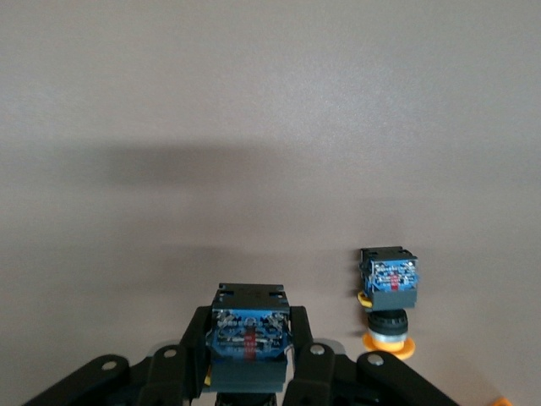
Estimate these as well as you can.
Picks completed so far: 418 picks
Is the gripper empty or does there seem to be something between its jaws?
Seems to have a block between them
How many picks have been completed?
418 picks
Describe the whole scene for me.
A plain grey-beige surface with soft dark shadows fills most of the view. Black gripper parts reach in from the bottom edge, with a black block showing a blue and red printed face in the middle. To the right is a similar, smaller-looking block by a stacked object with black, whitish and orange parts, and a bit of orange shows in the bottom right corner.
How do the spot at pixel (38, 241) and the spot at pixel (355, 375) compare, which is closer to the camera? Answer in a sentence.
Between the spot at pixel (38, 241) and the spot at pixel (355, 375), the lens is nearest to the spot at pixel (355, 375).
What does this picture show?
Two dark blocks with blue and red printed faces near a black gripper, against a plain greyish surface.
